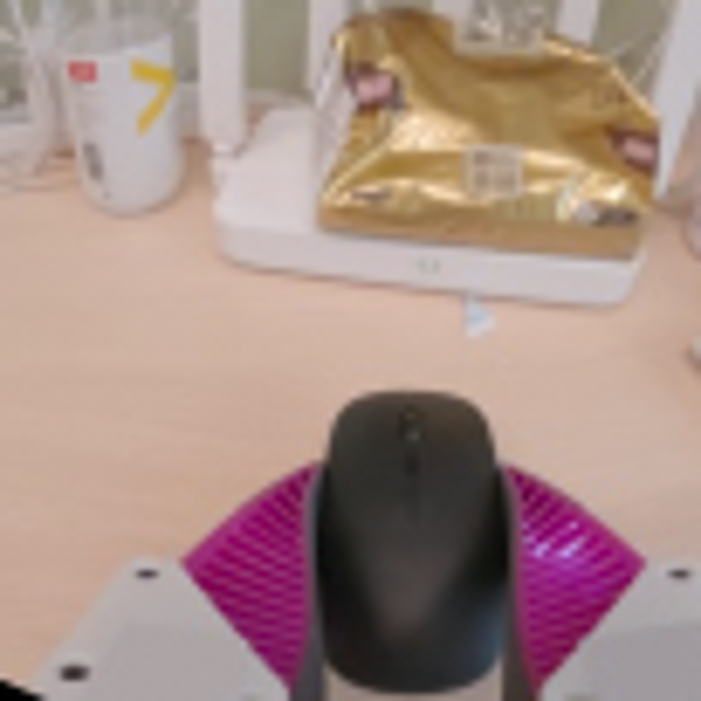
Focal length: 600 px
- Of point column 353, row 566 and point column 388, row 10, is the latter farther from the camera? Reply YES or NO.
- YES
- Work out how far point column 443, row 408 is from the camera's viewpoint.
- approximately 6.3 inches
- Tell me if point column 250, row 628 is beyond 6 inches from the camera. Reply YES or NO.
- NO
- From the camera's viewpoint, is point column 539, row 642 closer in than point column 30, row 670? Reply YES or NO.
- YES
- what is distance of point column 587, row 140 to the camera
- approximately 9.7 inches
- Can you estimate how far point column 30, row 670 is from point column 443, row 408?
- approximately 6.9 inches
